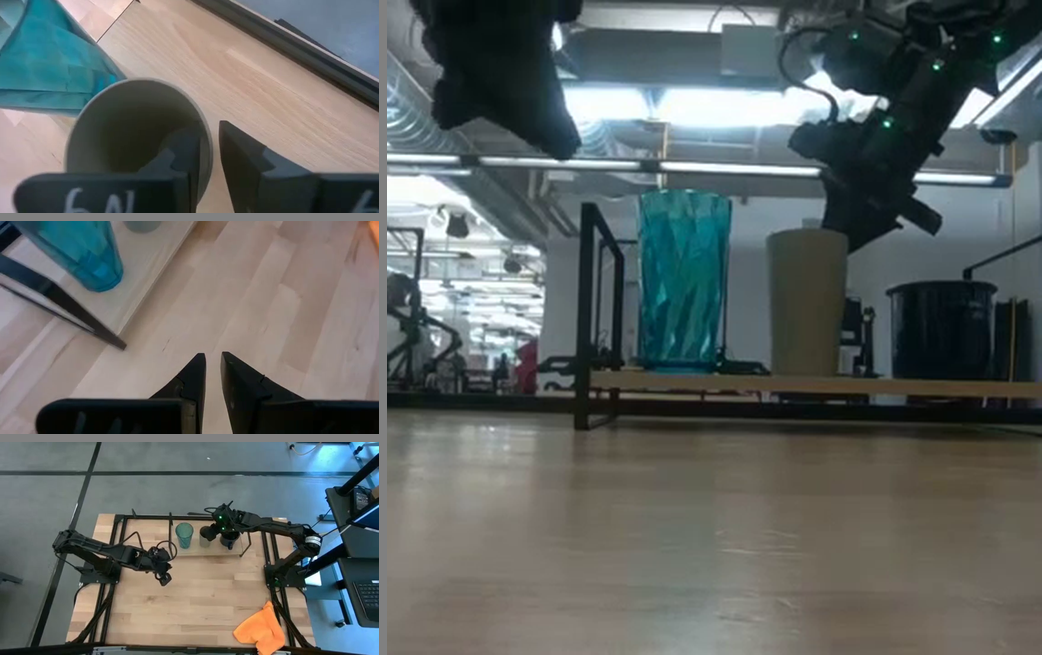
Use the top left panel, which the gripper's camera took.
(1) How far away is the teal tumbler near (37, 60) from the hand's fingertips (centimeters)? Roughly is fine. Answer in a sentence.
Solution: The teal tumbler near (37, 60) sits 11 cm from the gripper's fingertips.
